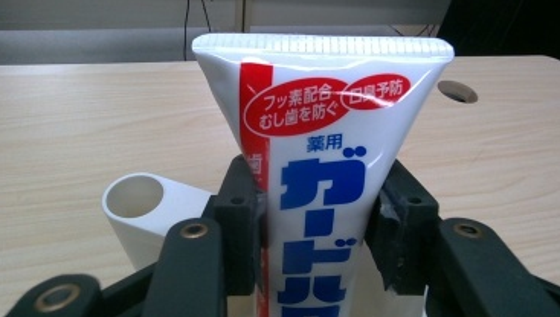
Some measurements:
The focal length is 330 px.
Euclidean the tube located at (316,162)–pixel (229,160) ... 202 millimeters.
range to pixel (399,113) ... 72 millimeters.
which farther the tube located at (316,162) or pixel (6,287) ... Pixel (6,287).
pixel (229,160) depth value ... 272 millimeters.
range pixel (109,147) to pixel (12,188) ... 68 millimeters.
